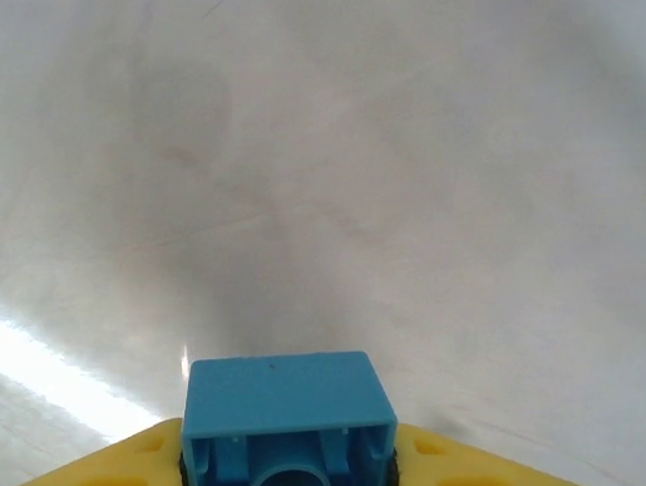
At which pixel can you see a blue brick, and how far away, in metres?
(284, 459), 0.074 metres

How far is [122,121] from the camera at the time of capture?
10.9cm

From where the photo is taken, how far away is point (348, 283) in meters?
0.136

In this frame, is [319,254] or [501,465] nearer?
[501,465]

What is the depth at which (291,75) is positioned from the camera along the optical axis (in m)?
0.118

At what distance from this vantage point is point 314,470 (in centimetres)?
7.5

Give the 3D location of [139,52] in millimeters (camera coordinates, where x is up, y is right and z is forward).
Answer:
(42, -40, 107)

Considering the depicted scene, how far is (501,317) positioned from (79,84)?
13.2 cm

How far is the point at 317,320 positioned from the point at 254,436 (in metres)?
0.061

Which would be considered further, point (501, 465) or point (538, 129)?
point (538, 129)

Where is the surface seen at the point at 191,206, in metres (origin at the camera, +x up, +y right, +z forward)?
(0.009, -0.032, 0.118)

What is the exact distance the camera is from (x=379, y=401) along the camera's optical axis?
0.248ft

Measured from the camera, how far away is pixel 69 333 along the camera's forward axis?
0.115 m

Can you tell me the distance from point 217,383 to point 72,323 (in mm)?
58

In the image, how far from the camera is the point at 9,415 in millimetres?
115

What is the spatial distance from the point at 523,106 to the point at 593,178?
0.034 m

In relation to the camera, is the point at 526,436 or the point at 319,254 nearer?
the point at 319,254

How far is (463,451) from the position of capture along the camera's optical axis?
7.6 cm
